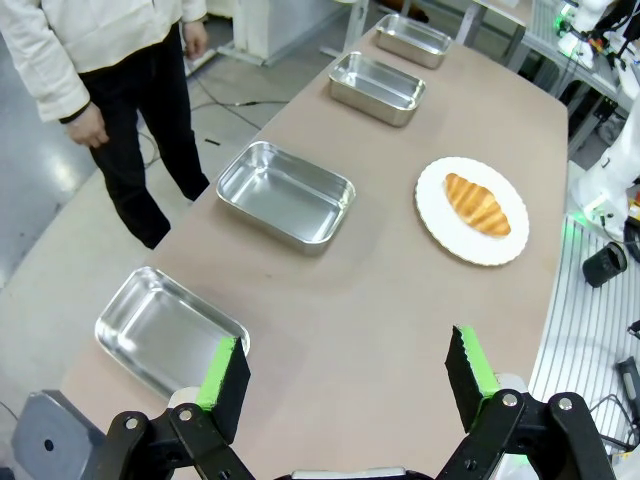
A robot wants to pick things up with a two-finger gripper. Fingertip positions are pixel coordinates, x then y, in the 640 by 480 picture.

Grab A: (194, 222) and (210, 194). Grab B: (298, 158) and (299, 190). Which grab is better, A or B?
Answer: B

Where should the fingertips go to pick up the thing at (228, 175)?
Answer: [[250, 242], [264, 213]]

